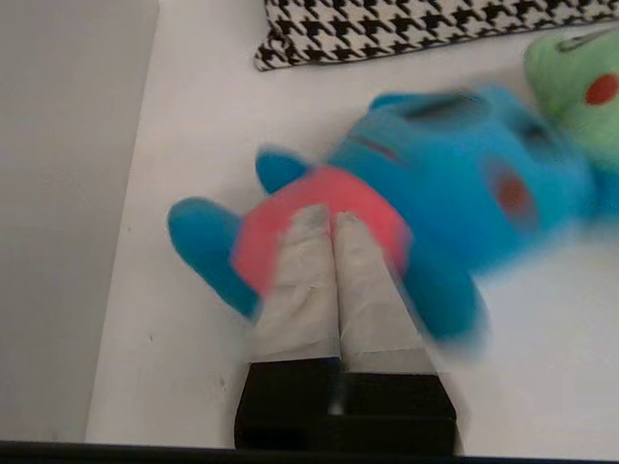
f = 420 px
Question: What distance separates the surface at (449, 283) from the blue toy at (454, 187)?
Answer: Approx. 1.5 inches.

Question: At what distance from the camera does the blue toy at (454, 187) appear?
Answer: Approx. 6.6 inches.

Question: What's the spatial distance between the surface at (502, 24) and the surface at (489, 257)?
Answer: Approx. 9.7 inches.

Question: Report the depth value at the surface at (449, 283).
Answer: Approx. 6.5 inches.

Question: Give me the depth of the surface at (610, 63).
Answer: Approx. 8.5 inches.

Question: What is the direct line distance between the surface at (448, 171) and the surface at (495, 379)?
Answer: Approx. 4.1 inches.

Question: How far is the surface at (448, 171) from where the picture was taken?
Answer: Approx. 6.6 inches.

